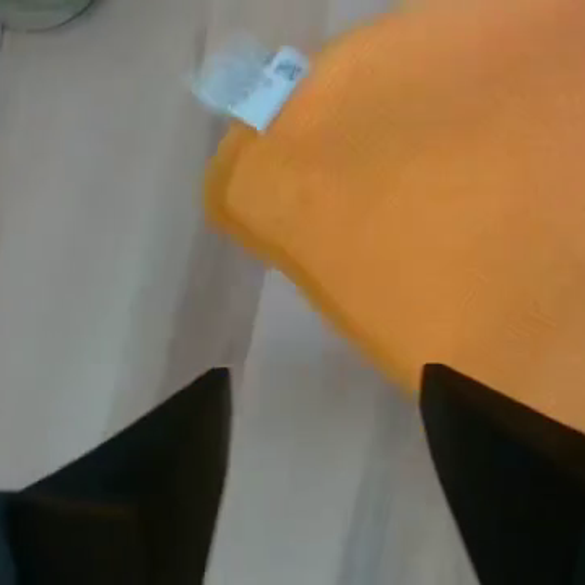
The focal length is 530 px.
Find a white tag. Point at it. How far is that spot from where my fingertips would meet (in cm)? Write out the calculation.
Where the fingertips would meet: at (323, 391), depth ≈ 11.0 cm
White tag: at (255, 82), depth ≈ 16.7 cm
Forward = object depth − fingertip depth = 16.7 − 11.0 = 5.7 cm
Right of the fingertips ≈ -1.6 cm
Down from the fingertips ≈ -8.8 cm
Straight-line distance = √(forward² + right² + down²) = √(5.7² + (-1.6)² + (-8.8)²) = 10.6 cm
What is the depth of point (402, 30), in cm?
14.6
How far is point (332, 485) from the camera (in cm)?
15.9
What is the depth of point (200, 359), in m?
0.17
